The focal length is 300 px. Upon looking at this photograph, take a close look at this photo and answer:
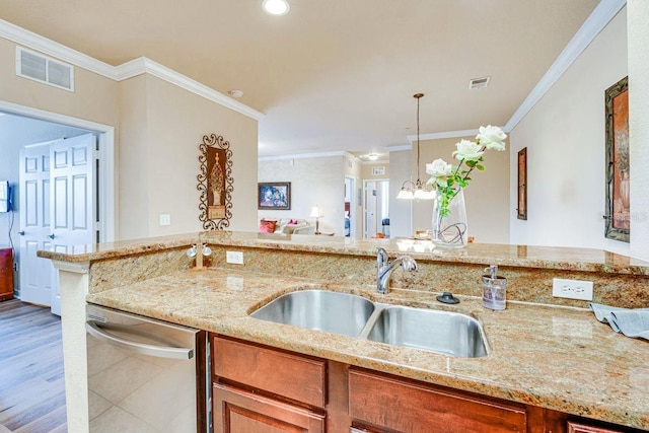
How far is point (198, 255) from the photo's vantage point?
1.78 metres

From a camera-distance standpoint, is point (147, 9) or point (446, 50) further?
point (446, 50)

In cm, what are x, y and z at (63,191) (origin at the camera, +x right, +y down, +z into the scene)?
(-286, -28, 327)

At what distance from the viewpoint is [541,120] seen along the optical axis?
3.36 meters

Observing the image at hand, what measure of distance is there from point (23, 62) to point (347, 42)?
8.38 ft

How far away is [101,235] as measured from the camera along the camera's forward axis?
2.98 m

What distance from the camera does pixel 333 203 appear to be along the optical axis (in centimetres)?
750

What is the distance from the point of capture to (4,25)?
2.18m

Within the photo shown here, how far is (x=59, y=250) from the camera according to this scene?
1323 millimetres

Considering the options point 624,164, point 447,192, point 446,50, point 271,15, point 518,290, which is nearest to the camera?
point 518,290

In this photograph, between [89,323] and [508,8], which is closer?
[89,323]

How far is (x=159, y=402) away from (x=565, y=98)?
3.66 meters

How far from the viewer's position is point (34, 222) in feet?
12.5

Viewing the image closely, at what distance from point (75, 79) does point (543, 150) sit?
469cm

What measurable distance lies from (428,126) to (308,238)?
397 centimetres

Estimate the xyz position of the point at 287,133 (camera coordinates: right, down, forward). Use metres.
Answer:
(-0.68, -1.54, 5.52)

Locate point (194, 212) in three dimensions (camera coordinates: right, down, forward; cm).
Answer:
(-144, -4, 330)

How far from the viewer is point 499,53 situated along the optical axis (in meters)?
2.60

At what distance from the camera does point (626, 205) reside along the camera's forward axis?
1.74m

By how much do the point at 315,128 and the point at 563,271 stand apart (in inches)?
177

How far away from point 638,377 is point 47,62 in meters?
3.86

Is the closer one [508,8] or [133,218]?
[508,8]

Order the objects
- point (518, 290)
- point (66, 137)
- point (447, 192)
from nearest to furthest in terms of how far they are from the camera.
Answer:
point (518, 290) → point (447, 192) → point (66, 137)
